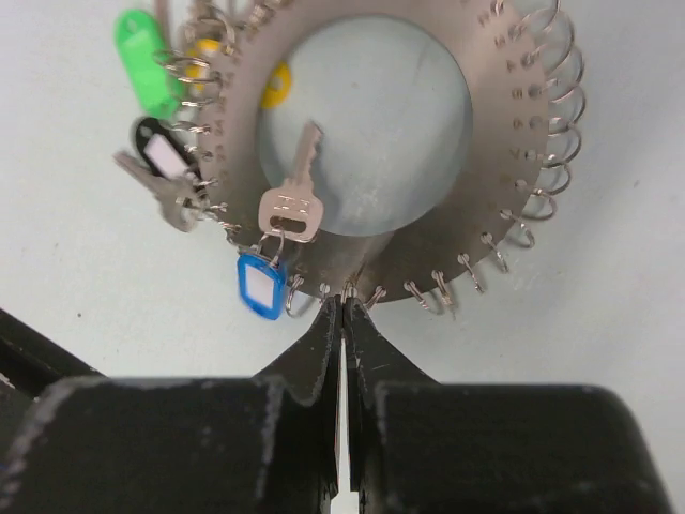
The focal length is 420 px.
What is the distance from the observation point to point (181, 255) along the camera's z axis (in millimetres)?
213

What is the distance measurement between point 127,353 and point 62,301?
0.048 m

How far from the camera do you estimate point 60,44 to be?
0.205 metres

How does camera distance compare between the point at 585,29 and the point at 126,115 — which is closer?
the point at 585,29

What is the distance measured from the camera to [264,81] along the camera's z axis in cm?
18.0

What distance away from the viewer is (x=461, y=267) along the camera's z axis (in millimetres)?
175

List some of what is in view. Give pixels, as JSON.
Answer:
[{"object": "keyring", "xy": [502, 161]}]

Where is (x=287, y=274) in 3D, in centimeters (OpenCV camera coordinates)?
(-2.7, 0.7, 19.2)

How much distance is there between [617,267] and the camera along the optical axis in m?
0.170

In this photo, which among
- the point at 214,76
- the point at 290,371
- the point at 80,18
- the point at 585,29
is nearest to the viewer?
the point at 290,371

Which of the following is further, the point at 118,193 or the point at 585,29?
the point at 118,193

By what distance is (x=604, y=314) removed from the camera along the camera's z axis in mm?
174

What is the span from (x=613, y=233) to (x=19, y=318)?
315mm

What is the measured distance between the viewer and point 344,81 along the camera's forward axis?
178 mm

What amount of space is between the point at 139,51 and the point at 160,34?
0.012m

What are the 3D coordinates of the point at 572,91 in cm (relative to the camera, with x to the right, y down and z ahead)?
(8.7, -6.5, 16.0)

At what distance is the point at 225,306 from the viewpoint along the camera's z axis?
8.42 inches

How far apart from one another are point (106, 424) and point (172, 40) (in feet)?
0.666
